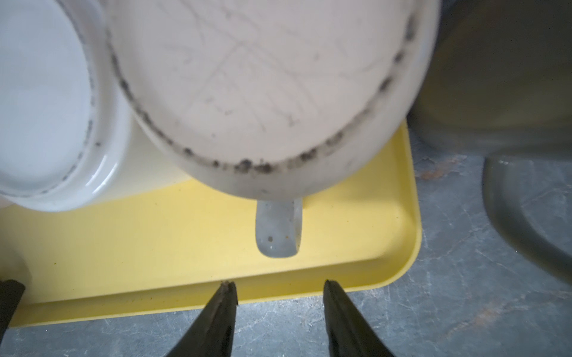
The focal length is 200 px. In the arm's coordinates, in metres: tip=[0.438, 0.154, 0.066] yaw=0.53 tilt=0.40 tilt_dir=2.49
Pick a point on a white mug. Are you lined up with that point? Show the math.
White mug: at (46, 108)
Going straight down, the gripper lands at: (288, 243)
Offset right in the image ≈ -0.070 m
Offset up in the image ≈ 0.074 m
Image right, in the arm's axes = (cos(yaw), sin(yaw)) = (cos(0.53), sin(0.53)) = (0.863, 0.506)
Image up, in the arm's axes = (-sin(yaw), cos(yaw)) = (-0.506, 0.863)
Move = offset right × image right + offset up × image up = -0.070 × (0.863, 0.506) + 0.074 × (-0.506, 0.863) = (-0.098, 0.028) m
Goal = tip + move = (0.438, 0.154) + (-0.098, 0.028) = (0.340, 0.182) m
Length of the move = √((-0.098)² + 0.028²) = 0.102 m
Lined up (within 0.02 m)? 0.102 ≥ 0.02, so no
